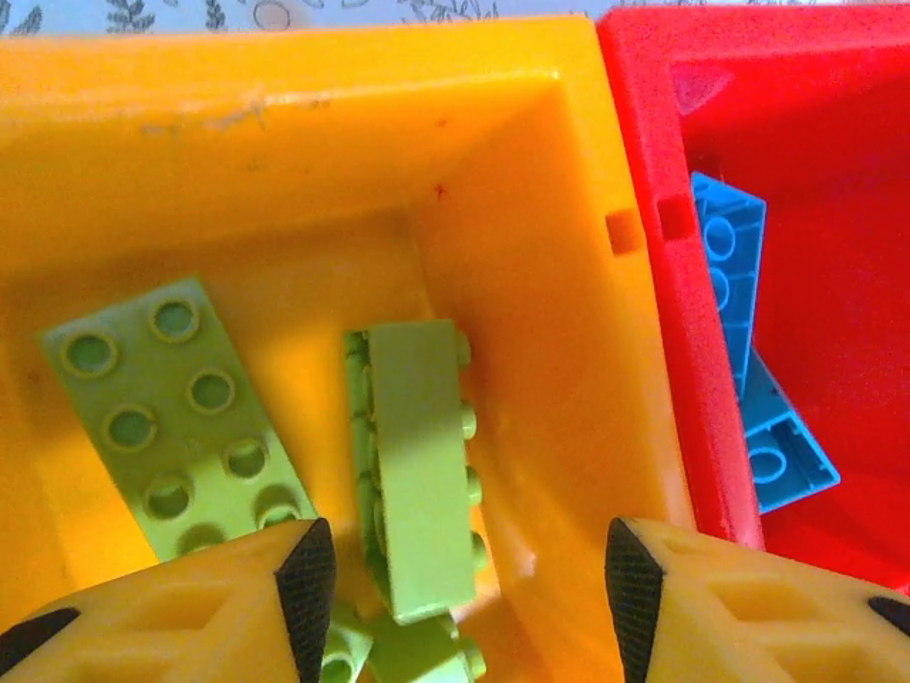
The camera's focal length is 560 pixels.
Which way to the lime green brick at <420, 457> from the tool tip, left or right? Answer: Left
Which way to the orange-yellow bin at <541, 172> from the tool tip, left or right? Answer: Right
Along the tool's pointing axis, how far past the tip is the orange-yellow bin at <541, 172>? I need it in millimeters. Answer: About 29 mm
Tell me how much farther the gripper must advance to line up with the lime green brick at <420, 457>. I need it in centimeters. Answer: About 2.7 cm
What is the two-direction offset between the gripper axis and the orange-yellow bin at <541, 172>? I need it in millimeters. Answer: 12 mm right; 57 mm up
